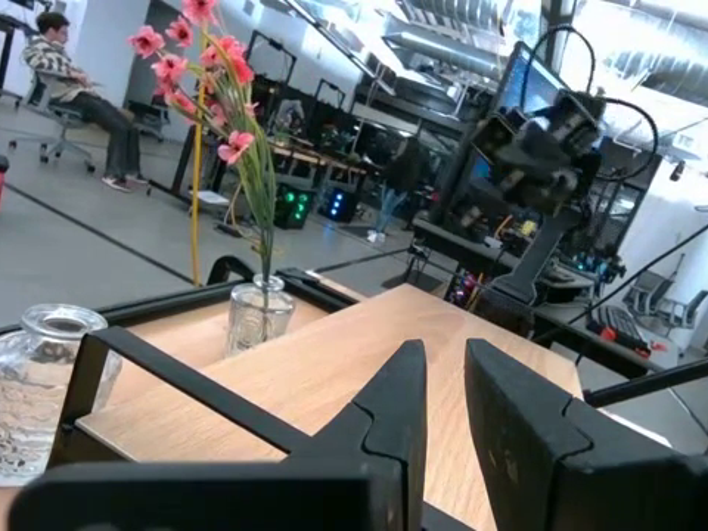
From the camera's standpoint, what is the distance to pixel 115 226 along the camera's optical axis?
3291 mm

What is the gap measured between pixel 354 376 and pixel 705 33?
442.9 centimetres

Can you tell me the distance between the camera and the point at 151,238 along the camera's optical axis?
3.312m

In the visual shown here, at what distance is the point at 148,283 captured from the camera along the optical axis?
2674mm

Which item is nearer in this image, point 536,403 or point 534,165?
point 536,403

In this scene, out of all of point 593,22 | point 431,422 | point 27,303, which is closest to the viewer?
point 431,422

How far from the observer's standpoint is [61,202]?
3352 mm

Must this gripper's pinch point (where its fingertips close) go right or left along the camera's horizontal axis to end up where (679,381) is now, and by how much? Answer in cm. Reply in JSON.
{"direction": "right", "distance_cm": 43.9}

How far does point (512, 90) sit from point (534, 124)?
0.841m

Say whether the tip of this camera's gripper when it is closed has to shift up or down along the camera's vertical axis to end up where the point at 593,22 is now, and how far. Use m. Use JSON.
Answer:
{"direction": "up", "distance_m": 1.918}

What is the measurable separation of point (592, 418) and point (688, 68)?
4481 mm

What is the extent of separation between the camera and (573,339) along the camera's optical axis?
3.562ft

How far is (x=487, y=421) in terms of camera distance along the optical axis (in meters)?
0.084

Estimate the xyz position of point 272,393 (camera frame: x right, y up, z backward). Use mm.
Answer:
(-38, -61, -230)

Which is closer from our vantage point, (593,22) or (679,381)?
(679,381)

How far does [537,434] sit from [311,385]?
0.188m

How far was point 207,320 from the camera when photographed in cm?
61.4

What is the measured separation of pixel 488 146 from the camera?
53.3 cm

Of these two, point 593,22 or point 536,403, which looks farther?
point 593,22

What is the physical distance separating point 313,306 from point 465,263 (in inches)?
25.16

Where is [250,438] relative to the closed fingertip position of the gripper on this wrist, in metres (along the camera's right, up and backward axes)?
(-0.061, -0.048, -0.083)

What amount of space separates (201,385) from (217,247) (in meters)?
3.505

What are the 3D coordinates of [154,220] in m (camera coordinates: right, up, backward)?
(-1.486, 0.336, -3.717)

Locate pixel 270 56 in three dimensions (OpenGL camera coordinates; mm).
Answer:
(-778, 1974, -4607)

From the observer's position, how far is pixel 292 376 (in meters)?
0.246

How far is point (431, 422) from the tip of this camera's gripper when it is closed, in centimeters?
15.3

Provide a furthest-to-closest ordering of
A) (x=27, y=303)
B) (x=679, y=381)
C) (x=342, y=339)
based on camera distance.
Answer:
(x=27, y=303)
(x=679, y=381)
(x=342, y=339)
